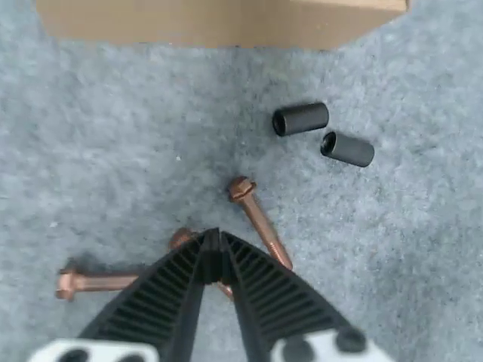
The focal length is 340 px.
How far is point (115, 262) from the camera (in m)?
0.20
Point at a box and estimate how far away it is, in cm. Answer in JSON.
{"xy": [311, 24], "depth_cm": 19.5}
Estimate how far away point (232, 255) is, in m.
0.11
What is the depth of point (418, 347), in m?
0.29
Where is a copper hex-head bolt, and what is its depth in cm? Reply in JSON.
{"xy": [242, 188], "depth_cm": 21.2}
